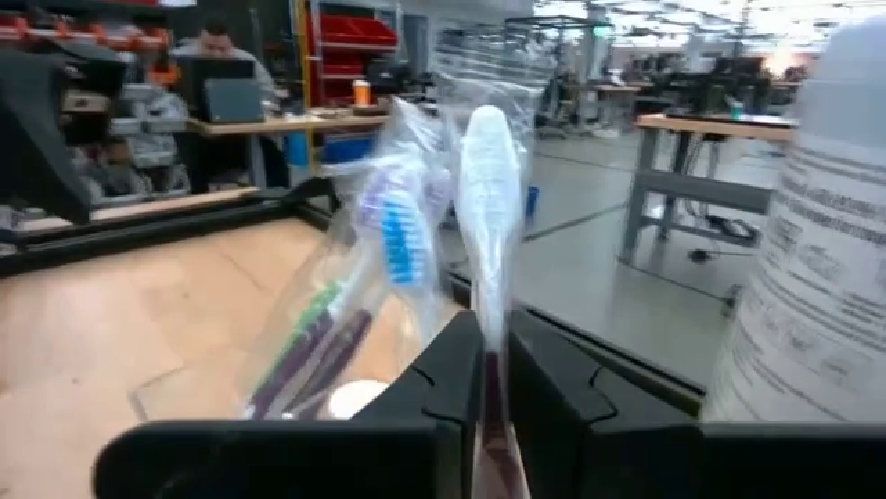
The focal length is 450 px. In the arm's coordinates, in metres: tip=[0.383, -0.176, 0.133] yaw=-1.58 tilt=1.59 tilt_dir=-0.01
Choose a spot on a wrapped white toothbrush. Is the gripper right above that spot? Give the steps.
Wrapped white toothbrush: pixel (487, 180)
Where the gripper would land: (488, 327)
Gap right in the image ≈ 0.000 m
Gap up in the image ≈ 0.017 m
Image right, in the arm's axes = (cos(yaw), sin(yaw)) = (cos(-1.58), sin(-1.58)) = (-0.009, -1.000)
Image up, in the arm's axes = (-sin(yaw), cos(yaw)) = (1.000, -0.009)
Move = gap right * image right + gap up * image up = 0.000 * (-0.009, -1.000) + 0.017 * (1.000, -0.009) = (0.017, 0.000) m
New position = tip + move = (0.383, -0.176) + (0.017, 0.000) = (0.400, -0.176) m
Distance to move = sqrt(0.017^2 + 0.000^2) = 0.017 m
Lined up (within 0.02 m)? 0.017 < 0.02, so yes
